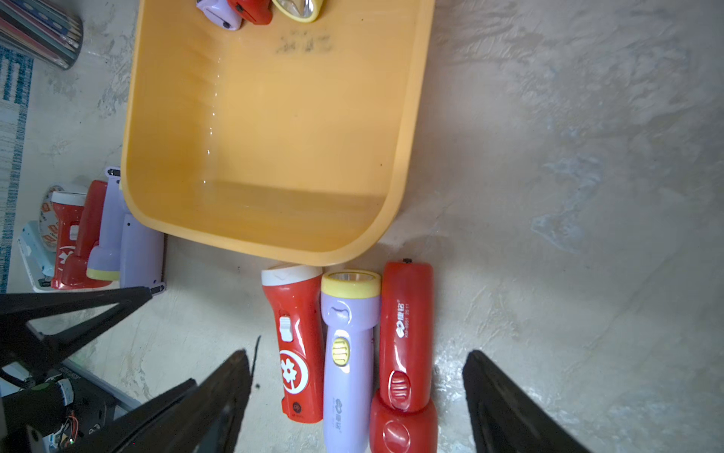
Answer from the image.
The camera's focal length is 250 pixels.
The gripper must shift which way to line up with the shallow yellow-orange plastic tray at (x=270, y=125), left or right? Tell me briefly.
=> Going by the photo, left.
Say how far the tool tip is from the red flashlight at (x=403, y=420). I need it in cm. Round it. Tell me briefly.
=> Close to 10 cm.
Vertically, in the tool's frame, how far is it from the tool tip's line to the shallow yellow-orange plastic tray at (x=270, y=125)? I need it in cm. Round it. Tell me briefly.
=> About 6 cm up.
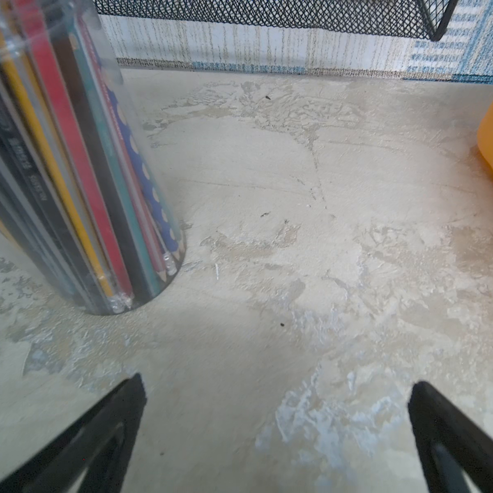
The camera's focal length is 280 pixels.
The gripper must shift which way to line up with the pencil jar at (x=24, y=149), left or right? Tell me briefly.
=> Going by the photo, left.
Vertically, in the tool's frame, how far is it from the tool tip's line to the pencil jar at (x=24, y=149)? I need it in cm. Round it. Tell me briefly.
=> About 7 cm up.
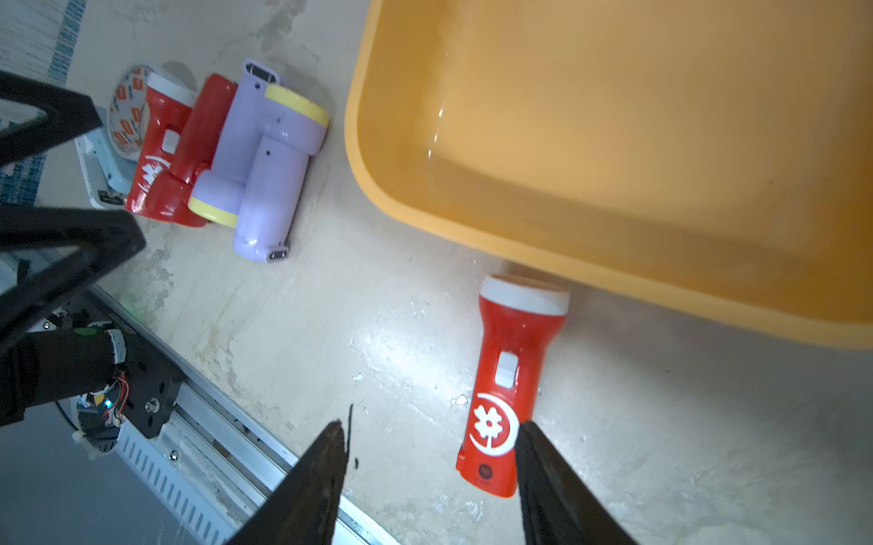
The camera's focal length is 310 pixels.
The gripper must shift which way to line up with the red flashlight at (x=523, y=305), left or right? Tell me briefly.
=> Going by the photo, right.
